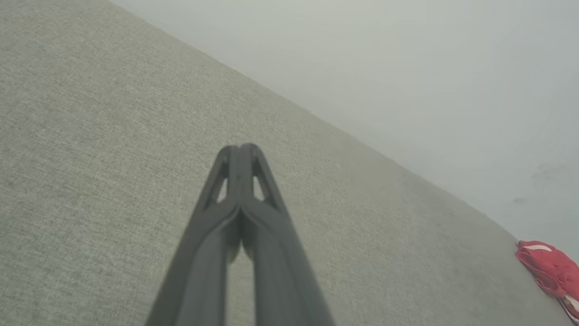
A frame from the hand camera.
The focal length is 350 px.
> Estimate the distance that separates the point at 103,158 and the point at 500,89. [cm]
77 cm
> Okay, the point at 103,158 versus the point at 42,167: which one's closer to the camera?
The point at 42,167
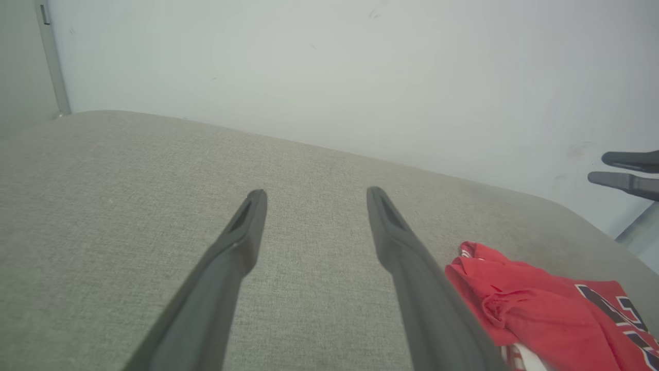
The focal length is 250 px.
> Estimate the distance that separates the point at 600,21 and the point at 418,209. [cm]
71 cm
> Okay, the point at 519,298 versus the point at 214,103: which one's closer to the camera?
The point at 519,298
